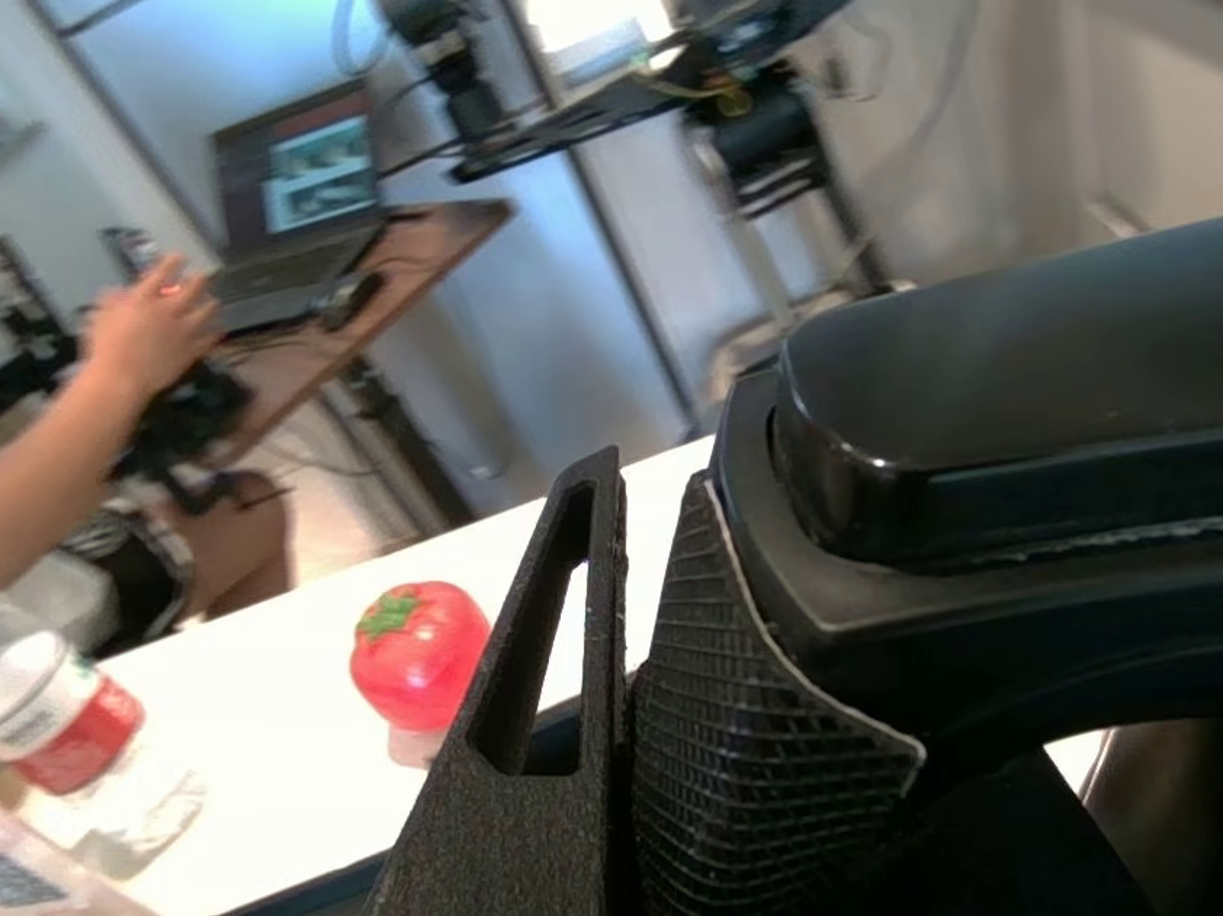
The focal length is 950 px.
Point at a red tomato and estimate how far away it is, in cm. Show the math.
Position in the image: (420, 636)
Opposite edges: (387, 719), (442, 582)
Size in the image = √((442 − 387)² + (719 − 582)²) = 148 px
Physical size ≈ 7.5 cm
Depth = focal length × physical size / size in the image = 950 × 7.5 / 148 = 48.1 cm
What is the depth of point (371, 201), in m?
1.342
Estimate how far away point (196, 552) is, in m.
1.185
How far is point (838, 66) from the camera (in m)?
1.389
